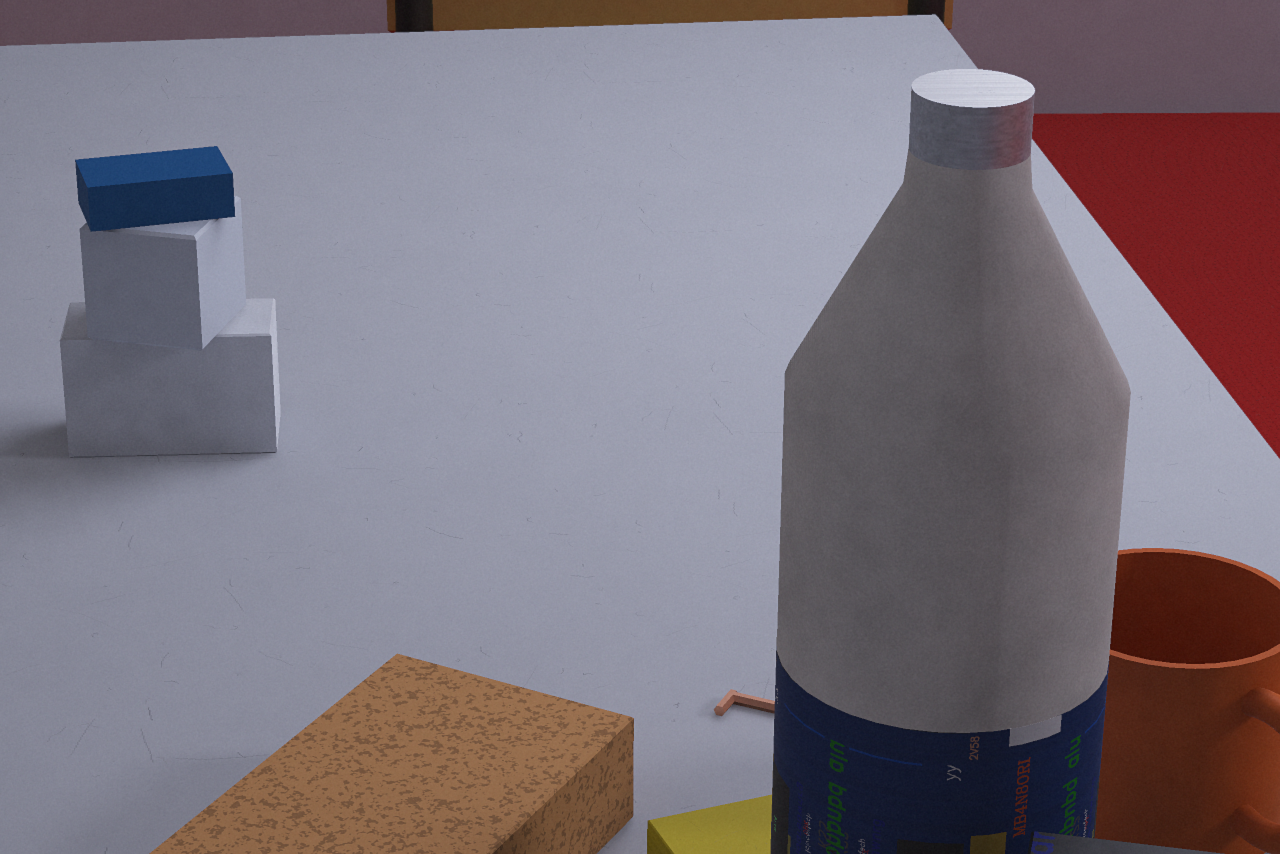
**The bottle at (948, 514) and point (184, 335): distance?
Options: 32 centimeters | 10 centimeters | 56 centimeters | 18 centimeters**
56 centimeters

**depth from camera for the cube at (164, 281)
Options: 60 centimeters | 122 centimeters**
122 centimeters

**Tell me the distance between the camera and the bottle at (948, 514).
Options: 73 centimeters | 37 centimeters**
73 centimeters

